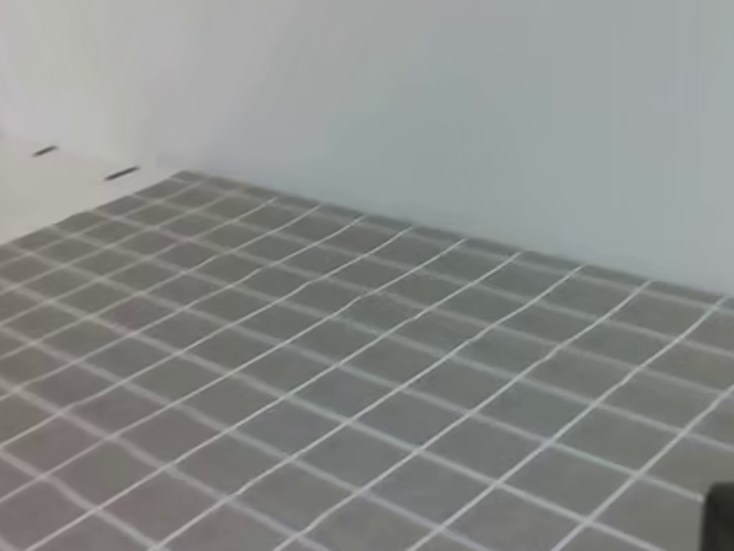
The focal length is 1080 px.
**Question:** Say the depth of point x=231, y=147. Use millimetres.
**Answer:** 902 millimetres

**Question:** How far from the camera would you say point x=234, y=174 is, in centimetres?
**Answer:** 91.3 centimetres

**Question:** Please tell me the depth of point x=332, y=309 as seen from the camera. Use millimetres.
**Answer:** 663 millimetres

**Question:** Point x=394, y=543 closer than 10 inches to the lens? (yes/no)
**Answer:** no

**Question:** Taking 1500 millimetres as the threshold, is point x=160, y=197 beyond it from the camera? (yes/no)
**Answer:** no

